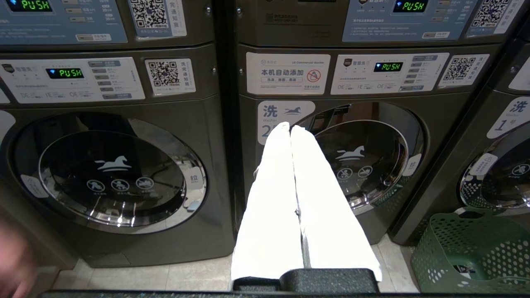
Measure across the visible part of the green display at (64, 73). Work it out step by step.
True size ≈ 7.3 cm
Opposite edges: (47, 73), (82, 73)
Size in pixels = 82 − 47 = 35 px
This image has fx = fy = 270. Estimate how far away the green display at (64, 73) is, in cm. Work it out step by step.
Depth = focal length × true size ÷ size in pixels = 270 × 7.3 ÷ 35 = 56.3 cm
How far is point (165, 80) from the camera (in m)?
0.640
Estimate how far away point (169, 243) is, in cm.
114.1
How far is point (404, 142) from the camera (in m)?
0.869
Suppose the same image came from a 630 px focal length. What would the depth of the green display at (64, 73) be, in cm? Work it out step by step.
Depth = focal length × true size ÷ size in pixels = 630 × 7.3 ÷ 35 = 131.4 cm
